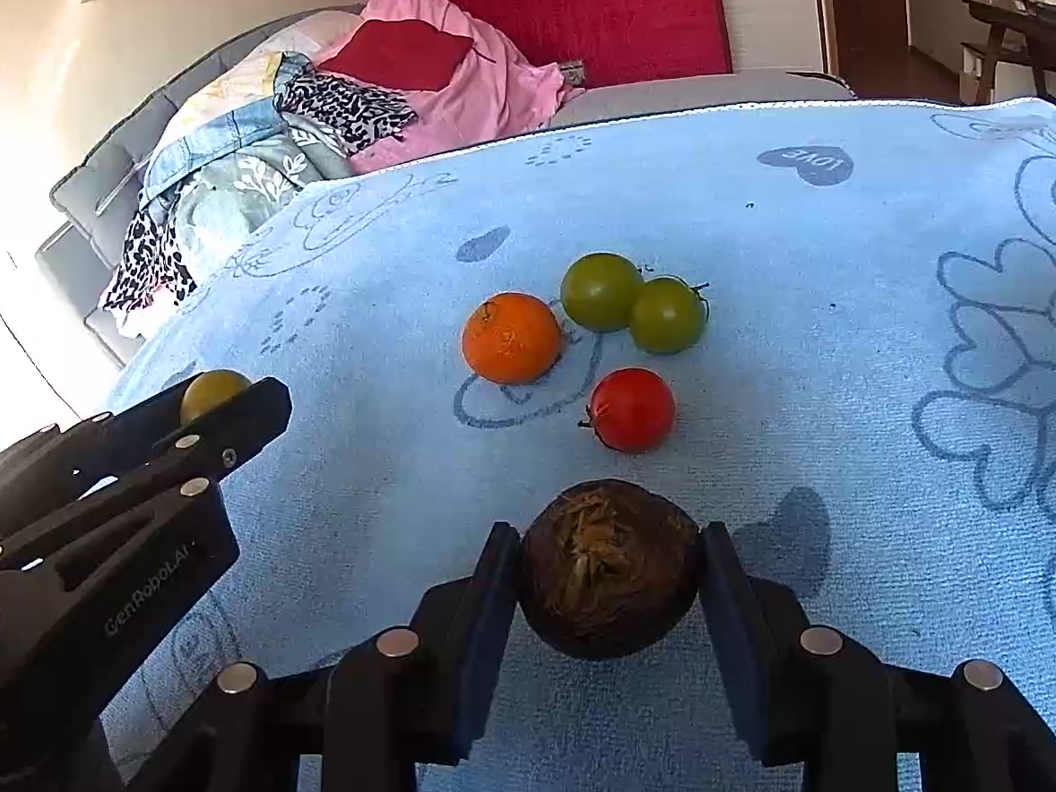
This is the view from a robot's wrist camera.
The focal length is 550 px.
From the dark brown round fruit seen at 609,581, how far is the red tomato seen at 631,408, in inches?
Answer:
Best guess: 3.2 inches.
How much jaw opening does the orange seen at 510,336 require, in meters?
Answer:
roughly 0.039 meters
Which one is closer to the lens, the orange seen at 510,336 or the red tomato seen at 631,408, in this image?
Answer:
I'd say the red tomato.
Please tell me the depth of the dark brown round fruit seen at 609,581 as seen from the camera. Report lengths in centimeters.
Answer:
About 10.3 centimeters from the camera.
